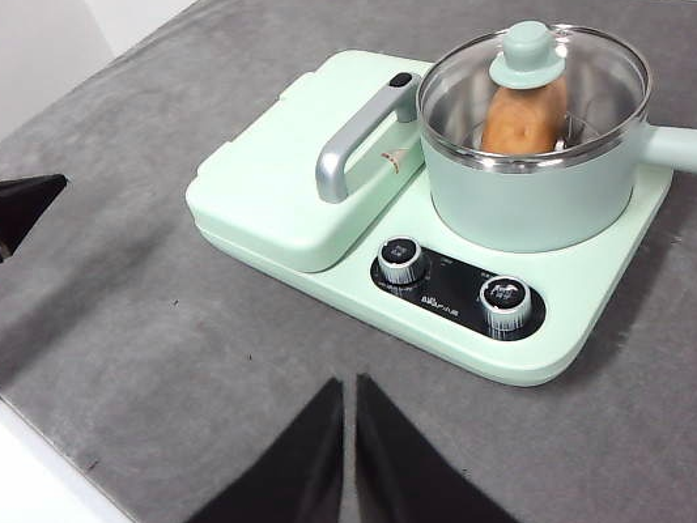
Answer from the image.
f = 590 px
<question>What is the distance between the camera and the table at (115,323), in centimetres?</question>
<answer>That's 56cm.</answer>
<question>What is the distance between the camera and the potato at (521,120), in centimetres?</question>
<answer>That's 41cm.</answer>
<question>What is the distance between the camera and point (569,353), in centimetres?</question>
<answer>That's 38cm.</answer>
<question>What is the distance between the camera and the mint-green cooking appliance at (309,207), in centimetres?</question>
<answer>That's 47cm.</answer>
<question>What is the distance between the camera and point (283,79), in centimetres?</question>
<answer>That's 79cm.</answer>
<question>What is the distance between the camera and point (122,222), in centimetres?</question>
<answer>That's 66cm.</answer>
